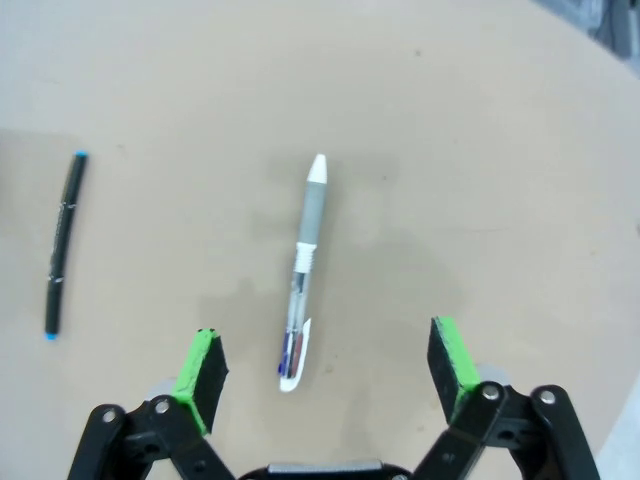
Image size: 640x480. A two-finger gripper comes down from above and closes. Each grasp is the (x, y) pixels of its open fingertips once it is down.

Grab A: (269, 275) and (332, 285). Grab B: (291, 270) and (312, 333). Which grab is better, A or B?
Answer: A

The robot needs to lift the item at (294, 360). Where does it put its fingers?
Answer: [[274, 275], [328, 283]]

